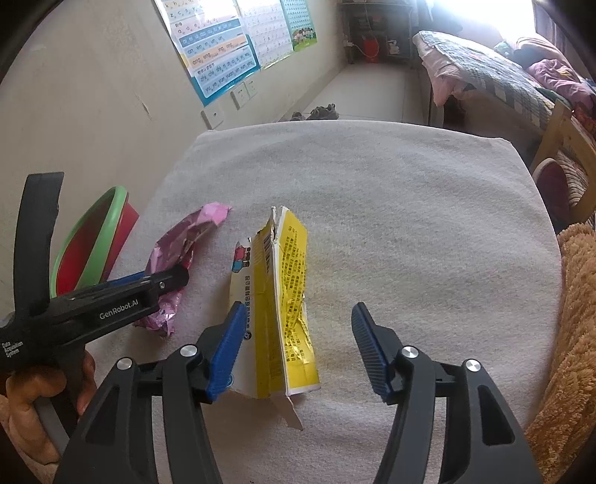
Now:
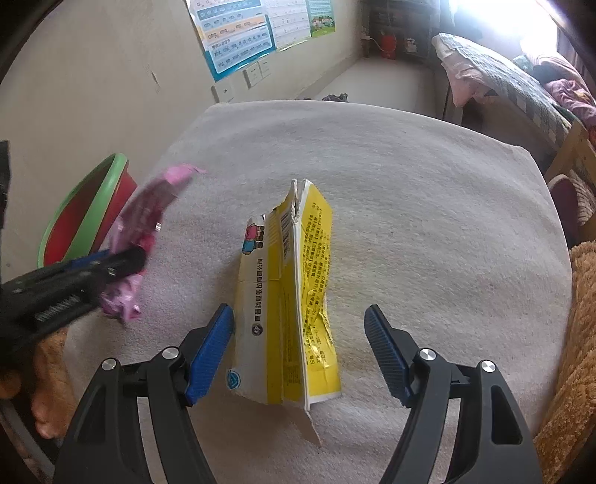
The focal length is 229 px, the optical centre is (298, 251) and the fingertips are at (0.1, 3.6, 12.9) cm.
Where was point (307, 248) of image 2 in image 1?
[285, 265]
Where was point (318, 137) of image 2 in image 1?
[298, 158]
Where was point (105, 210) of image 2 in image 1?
[112, 240]
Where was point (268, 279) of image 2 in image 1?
[254, 292]
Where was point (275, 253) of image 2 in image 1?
[259, 270]
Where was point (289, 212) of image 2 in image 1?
[269, 236]
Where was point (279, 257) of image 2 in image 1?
[263, 274]
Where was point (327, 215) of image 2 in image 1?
[302, 235]
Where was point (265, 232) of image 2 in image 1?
[251, 253]
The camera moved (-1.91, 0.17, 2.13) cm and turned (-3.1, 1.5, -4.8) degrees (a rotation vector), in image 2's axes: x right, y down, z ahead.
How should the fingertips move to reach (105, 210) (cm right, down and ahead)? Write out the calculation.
Same point in image 1: (112, 240)
Lens distortion: too large to triangulate
Depth by eye ~ 19.1 cm
Right of the camera ~ -22.2 cm
Down from the camera ~ -4.8 cm
Offset = (right, down, depth) - fingertips = (-22.2, -4.8, 19.1) - (0.1, 3.6, 12.9) = (-22.3, -8.4, 6.2) cm
Is that point where the fingertips would close? no
